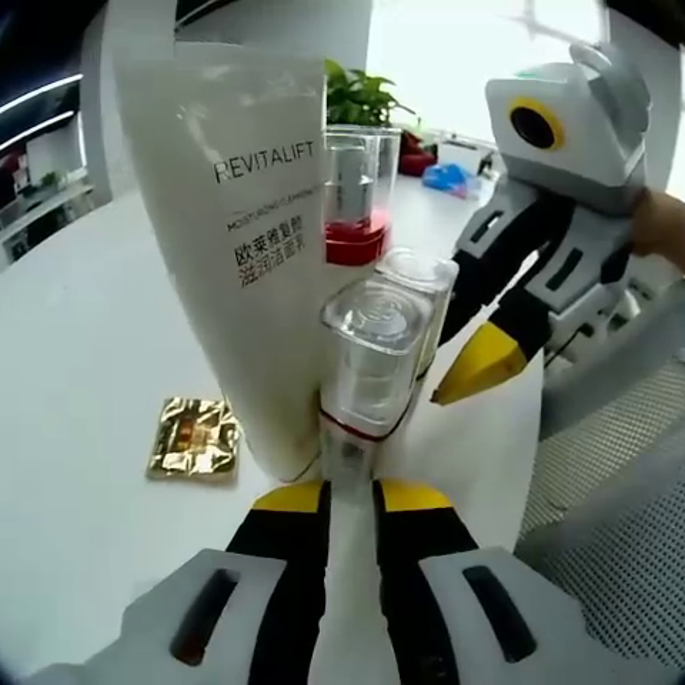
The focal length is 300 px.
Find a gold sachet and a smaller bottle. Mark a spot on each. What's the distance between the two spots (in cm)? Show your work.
Gold sachet: at (196, 443), depth: about 17.3 cm
Smaller bottle: at (377, 320), depth: about 8.2 cm
Offset in the image plane: about 12.4 cm
Depth offset = 17.3 - 8.2 = 9.1 cm
Total distance = sqrt(offset in the image plane^2 + depth offset^2) = sqrt(12.4^2 + 9.1^2) = 15.4 cm
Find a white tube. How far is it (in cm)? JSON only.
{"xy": [221, 120], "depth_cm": 3.9}
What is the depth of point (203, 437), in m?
0.177
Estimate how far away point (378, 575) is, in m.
0.124
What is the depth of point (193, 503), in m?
0.146
